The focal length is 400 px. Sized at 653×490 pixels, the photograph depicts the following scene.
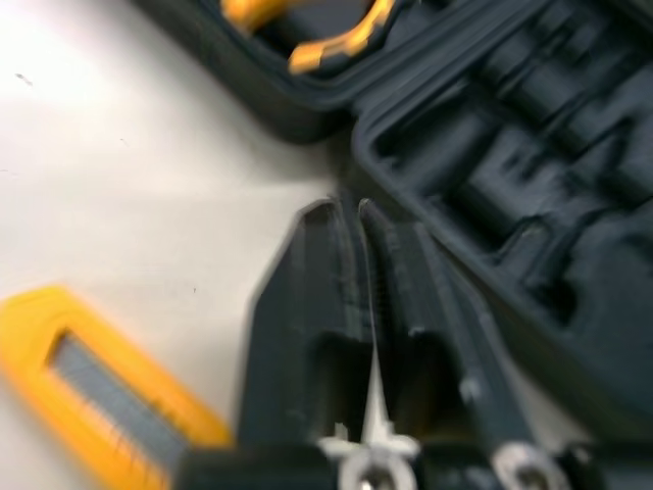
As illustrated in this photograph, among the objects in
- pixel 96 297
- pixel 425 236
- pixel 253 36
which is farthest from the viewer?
pixel 253 36

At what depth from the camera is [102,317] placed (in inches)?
3.77

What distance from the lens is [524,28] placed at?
167 mm

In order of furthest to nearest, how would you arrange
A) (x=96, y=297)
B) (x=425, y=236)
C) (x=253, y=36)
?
(x=253, y=36)
(x=96, y=297)
(x=425, y=236)

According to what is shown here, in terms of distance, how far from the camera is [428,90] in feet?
0.44

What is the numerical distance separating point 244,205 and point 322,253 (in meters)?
0.06

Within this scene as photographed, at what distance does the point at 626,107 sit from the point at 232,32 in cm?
15.5

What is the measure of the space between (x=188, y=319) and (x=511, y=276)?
8.8 centimetres

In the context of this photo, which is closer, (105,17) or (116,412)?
(116,412)

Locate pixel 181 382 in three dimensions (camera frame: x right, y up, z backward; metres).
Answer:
(-0.034, -0.033, -0.094)

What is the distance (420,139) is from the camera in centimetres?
13.2

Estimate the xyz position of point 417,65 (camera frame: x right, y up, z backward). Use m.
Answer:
(0.031, 0.061, -0.137)

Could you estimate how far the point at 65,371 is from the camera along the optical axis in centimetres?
8.5

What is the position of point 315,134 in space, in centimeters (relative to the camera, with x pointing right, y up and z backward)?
(-0.4, 3.6, -13.2)

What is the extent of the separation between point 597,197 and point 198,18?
5.87 inches

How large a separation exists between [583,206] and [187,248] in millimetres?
127

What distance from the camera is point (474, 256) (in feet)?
0.35

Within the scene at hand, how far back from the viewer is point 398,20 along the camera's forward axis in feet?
0.49

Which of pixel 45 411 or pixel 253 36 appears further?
pixel 253 36

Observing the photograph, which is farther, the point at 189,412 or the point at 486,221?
the point at 486,221

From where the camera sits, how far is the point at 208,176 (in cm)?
12.2

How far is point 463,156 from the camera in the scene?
0.13 m

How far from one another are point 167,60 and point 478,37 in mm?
114
